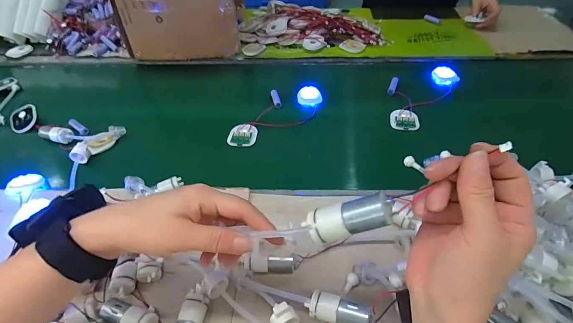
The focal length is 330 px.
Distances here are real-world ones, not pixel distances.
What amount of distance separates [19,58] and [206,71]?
0.468 m

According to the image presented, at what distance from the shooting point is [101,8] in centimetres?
88.6

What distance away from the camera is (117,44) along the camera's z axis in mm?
863

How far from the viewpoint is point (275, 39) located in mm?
850

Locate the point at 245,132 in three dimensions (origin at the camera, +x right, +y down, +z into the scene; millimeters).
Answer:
(-72, -51, 591)

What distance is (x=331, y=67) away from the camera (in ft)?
2.516

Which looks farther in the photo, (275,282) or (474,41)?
(474,41)

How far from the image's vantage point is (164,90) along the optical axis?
0.883 m

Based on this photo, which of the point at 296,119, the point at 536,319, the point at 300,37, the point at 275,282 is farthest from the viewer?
the point at 300,37

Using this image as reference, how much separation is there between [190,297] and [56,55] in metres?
0.788

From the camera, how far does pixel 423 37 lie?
2.784ft

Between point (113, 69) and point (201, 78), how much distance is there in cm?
21.1

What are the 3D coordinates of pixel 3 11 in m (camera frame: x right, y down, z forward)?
(-0.716, -0.380, 0.850)

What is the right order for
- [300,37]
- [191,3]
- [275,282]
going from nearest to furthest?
[275,282] → [191,3] → [300,37]

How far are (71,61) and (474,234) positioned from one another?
96.7 cm

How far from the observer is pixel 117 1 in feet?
2.308

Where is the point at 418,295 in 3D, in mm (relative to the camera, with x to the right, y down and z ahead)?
(91, 93, 228)

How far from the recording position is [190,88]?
2.938ft

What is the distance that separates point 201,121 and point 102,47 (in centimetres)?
30.2

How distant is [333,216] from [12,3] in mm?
1041

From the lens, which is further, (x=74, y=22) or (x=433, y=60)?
(x=74, y=22)

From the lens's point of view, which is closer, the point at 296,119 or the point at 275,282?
the point at 275,282

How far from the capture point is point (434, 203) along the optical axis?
0.220 metres
